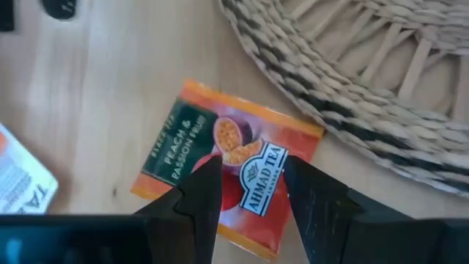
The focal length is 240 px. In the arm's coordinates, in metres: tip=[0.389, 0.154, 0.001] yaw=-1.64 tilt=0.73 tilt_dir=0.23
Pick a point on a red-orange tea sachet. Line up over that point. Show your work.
Red-orange tea sachet: at (227, 158)
Where the gripper would land: (262, 176)
Error right in the picture ~ -0.019 m
Error up in the picture ~ 0.011 m
Picture right, in the arm's axes = (cos(yaw), sin(yaw)) = (cos(-1.64), sin(-1.64)) = (-0.069, -0.998)
Picture up, in the arm's axes = (-sin(yaw), cos(yaw)) = (0.998, -0.069)
Move = error right * picture right + error up * picture up = -0.019 * (-0.069, -0.998) + 0.011 * (0.998, -0.069) = (0.012, 0.018) m
Goal = tip + move = (0.389, 0.154) + (0.012, 0.018) = (0.401, 0.172) m
Distance to move = sqrt(0.012**2 + 0.018**2) = 0.022 m
Lined up already (within 0.02 m)? 0.022 >= 0.02, so no
